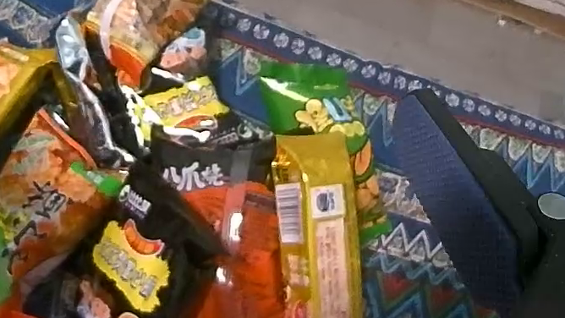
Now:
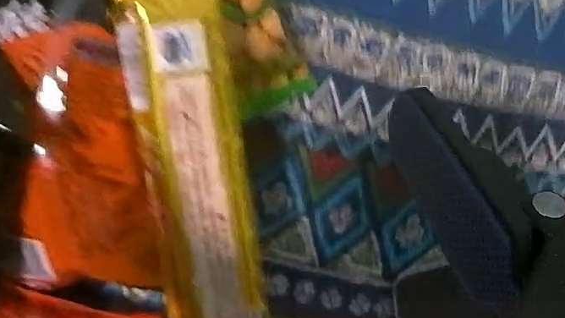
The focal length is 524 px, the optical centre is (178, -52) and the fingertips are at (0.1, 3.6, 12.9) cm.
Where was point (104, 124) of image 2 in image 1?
[259, 253]
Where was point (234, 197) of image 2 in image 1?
[353, 300]
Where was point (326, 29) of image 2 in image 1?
[400, 187]
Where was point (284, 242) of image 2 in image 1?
out of view
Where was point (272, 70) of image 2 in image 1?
[366, 217]
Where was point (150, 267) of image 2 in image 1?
out of view
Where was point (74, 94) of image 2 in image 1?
[244, 232]
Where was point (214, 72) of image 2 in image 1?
[348, 217]
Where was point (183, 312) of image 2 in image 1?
out of view
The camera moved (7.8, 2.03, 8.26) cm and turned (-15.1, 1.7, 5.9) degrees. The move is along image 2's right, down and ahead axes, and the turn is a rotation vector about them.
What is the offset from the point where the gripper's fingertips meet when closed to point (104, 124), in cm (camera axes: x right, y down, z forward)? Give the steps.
In image 1: (259, 253)
Lens distortion: too large to triangulate
Depth ~ 19.5 cm
Right of the camera ~ -2.9 cm
Down from the camera ~ 6.9 cm
From the fingertips = (right, down, depth) - fingertips = (-2.9, 6.9, 19.5) - (0.1, 3.6, 12.9) = (-3.0, 3.3, 6.6) cm
If I closed now, would that point be between the fingertips? no
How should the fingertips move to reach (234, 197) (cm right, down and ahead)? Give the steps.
In image 1: (353, 300)
Lens distortion: too large to triangulate
Depth ~ 17.1 cm
Right of the camera ~ 2.0 cm
Down from the camera ~ 8.9 cm
From the fingertips = (right, down, depth) - fingertips = (2.0, 8.9, 17.1) - (0.1, 3.6, 12.9) = (1.9, 5.3, 4.2) cm
If I closed now, would that point be between the fingertips? no
